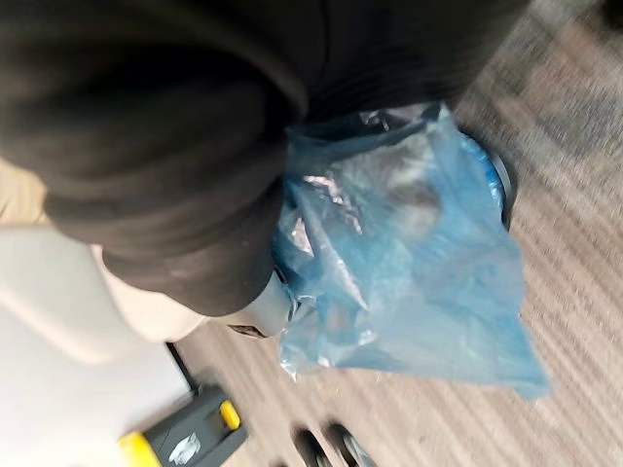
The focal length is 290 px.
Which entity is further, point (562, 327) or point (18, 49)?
point (562, 327)

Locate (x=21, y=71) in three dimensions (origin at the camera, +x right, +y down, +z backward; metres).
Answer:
(-0.070, -0.043, -0.070)

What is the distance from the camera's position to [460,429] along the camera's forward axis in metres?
0.715

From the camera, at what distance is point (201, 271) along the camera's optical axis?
77 mm

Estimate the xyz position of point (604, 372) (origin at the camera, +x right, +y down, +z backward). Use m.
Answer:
(0.514, 0.218, -0.489)

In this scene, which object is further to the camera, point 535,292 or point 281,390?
point 281,390

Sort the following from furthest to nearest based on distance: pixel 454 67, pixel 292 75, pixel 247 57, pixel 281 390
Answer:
1. pixel 281 390
2. pixel 454 67
3. pixel 247 57
4. pixel 292 75

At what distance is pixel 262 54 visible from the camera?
71mm

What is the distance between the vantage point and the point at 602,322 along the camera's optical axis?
474 millimetres

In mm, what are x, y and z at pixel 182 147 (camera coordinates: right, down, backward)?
(-38, -30, -91)

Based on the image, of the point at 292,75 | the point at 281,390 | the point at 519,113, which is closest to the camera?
the point at 292,75

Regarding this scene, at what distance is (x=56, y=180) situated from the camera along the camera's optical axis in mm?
94

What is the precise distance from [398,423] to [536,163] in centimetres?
74.6

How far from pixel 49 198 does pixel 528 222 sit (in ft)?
2.028

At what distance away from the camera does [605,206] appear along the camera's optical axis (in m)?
0.431

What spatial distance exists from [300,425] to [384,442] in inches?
16.40

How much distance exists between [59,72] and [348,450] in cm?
124.6

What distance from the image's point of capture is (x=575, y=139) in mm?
431

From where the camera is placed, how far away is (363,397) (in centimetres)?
89.2

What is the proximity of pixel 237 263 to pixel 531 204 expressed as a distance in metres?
0.576

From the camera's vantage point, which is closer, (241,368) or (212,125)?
(212,125)

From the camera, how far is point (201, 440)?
4.116 ft

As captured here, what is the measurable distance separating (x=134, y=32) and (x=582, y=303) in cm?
67.0
